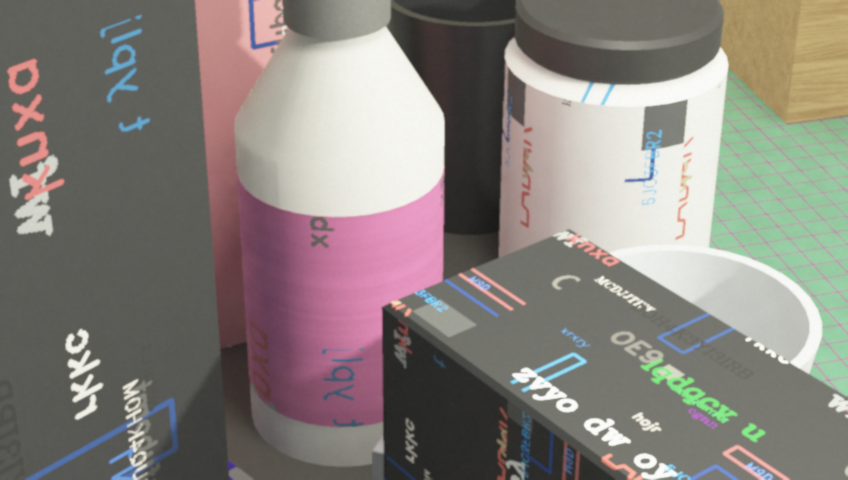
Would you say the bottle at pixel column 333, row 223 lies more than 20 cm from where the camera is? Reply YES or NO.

YES

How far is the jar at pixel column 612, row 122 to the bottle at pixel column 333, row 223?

11 cm

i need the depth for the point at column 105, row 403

24 cm

